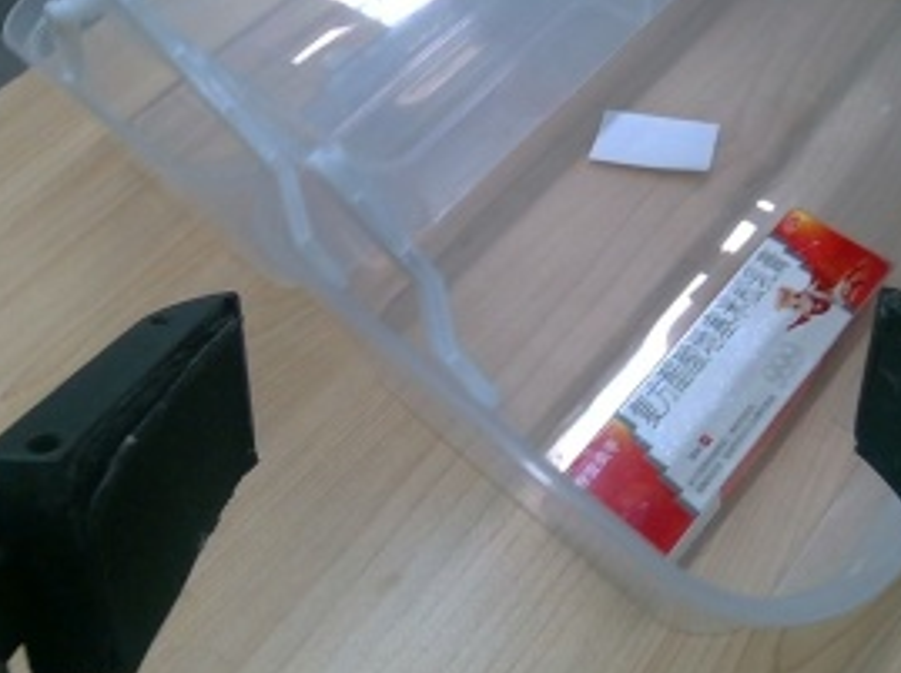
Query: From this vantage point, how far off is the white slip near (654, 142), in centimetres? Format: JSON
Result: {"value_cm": 32.5}
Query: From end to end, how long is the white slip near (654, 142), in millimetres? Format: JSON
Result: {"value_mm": 53}
